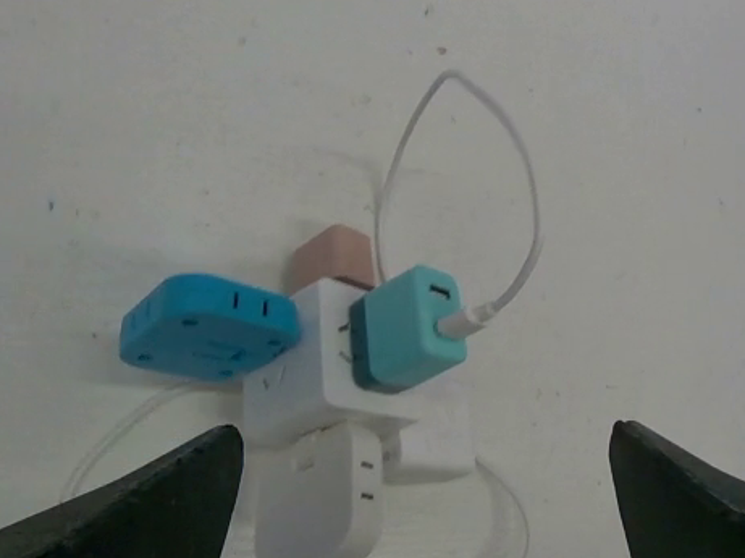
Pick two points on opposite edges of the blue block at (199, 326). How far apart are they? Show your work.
True size: about 6.4 cm
Opposite edges: (129, 311), (292, 346)
Size in the image = sqrt((292 - 129)^2 + (346 - 311)^2) = 167 px
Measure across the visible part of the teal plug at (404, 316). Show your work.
True size: about 4.5 cm
Opposite edges: (400, 276), (412, 385)
Size in the image = sqrt((412 - 400)^2 + (385 - 276)^2) = 110 px
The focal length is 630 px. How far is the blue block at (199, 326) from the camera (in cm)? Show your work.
Depth = focal length * true size / size in the image = 630 * 6.4 / 167 = 24.1 cm
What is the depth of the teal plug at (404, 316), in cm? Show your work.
Depth = focal length * true size / size in the image = 630 * 4.5 / 110 = 25.8 cm
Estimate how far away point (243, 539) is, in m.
0.310
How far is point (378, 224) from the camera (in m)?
0.367
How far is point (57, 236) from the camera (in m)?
0.287
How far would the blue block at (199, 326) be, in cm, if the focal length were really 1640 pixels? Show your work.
Depth = focal length * true size / size in the image = 1640 * 6.4 / 167 = 62.9 cm
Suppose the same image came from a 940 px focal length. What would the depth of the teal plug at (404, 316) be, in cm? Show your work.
Depth = focal length * true size / size in the image = 940 * 4.5 / 110 = 38.5 cm
